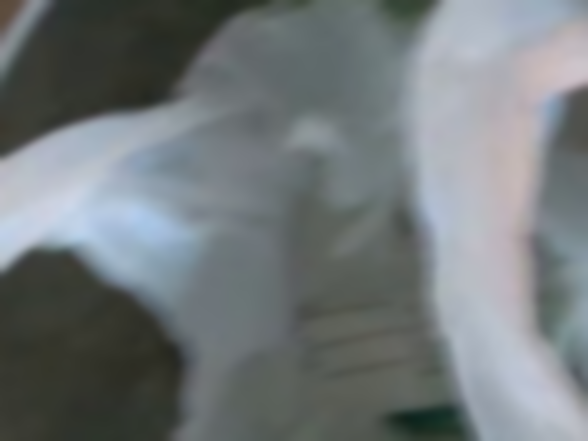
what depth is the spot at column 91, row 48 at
24.6 centimeters.
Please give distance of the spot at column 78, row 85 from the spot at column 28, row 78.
2.1 centimeters.
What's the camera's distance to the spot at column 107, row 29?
24.5 centimeters.
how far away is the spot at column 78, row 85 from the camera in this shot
25.1 centimeters.
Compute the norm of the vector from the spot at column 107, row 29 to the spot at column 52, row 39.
1.9 centimeters.
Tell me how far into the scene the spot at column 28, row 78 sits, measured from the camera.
23.2 centimeters.
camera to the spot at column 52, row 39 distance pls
23.0 centimeters.
